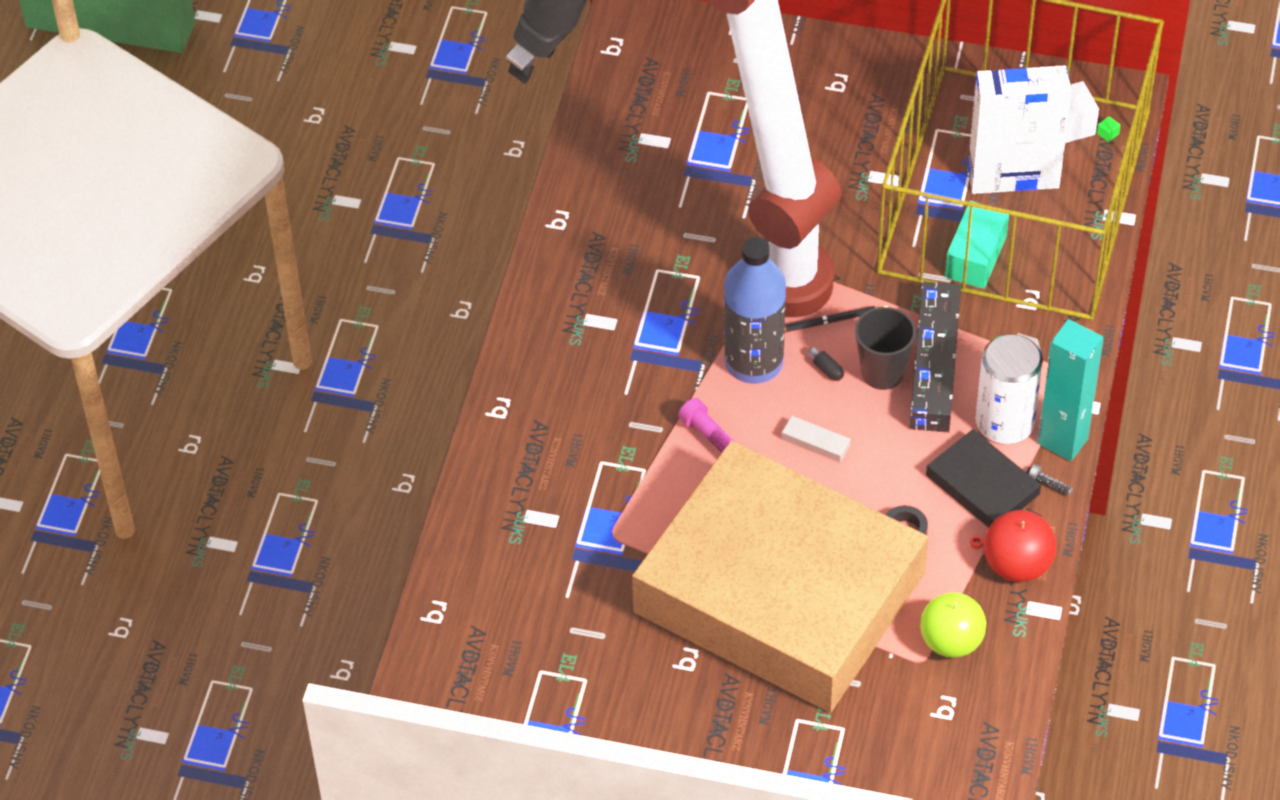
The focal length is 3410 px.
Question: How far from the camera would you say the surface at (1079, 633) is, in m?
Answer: 4.74

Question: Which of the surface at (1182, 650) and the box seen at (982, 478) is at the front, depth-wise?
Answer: box seen at (982, 478)

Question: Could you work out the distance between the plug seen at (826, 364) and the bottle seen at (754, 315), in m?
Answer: 0.14

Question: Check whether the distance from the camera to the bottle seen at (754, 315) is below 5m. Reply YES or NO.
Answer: YES.

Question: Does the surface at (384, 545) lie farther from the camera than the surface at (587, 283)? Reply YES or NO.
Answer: YES.

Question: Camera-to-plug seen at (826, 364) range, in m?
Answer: 3.83

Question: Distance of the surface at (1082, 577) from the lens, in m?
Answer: 4.80

